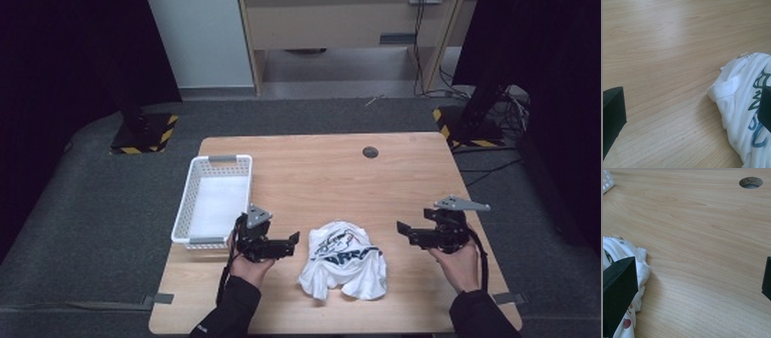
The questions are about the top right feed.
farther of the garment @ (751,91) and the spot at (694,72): spot at (694,72)
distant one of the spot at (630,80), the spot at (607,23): spot at (607,23)
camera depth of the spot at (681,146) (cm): 18
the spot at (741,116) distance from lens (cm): 17
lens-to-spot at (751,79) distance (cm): 19
